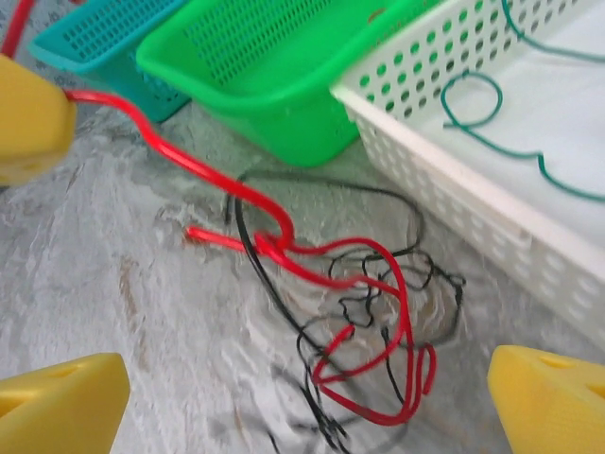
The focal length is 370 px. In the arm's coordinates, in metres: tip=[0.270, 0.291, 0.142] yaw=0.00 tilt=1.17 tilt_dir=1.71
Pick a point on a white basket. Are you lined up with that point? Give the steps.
White basket: pixel (543, 234)
Where the gripper would land if lowered straight down: (390, 450)
Gap right in the image ≈ 0.080 m
Gap up in the image ≈ 0.052 m
Image right, in the arm's axes = (cos(yaw), sin(yaw)) = (cos(0.00), sin(0.00)) = (1.000, 0.000)
Image up, in the arm's axes = (-sin(yaw), cos(yaw)) = (0.000, 1.000)
Move = gap right · image right + gap up · image up = 0.080 · (1.000, 0.000) + 0.052 · (0.000, 1.000) = (0.080, 0.052) m
Target = tip + move = (0.270, 0.291) + (0.080, 0.052) = (0.350, 0.343) m
Length of the move = √(0.080² + 0.052²) = 0.095 m
Lined up (within 0.02 m)? 0.095 ≥ 0.02, so no
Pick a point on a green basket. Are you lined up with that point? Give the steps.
Green basket: pixel (259, 61)
Where the gripper would land if lowered straight down: (390, 450)
Gap right in the image ≈ -0.083 m
Gap up in the image ≈ 0.409 m
Image right, in the arm's axes = (cos(yaw), sin(yaw)) = (cos(0.00), sin(0.00)) = (1.000, 0.000)
Image up, in the arm's axes = (-sin(yaw), cos(yaw)) = (0.000, 1.000)
Move = gap right · image right + gap up · image up = -0.083 · (1.000, 0.000) + 0.409 · (0.000, 1.000) = (-0.083, 0.409) m
Target = tip + move = (0.270, 0.291) + (-0.083, 0.409) = (0.187, 0.700) m
Length of the move = √((-0.083)² + 0.409²) = 0.417 m
Lined up (within 0.02 m)? 0.417 ≥ 0.02, so no
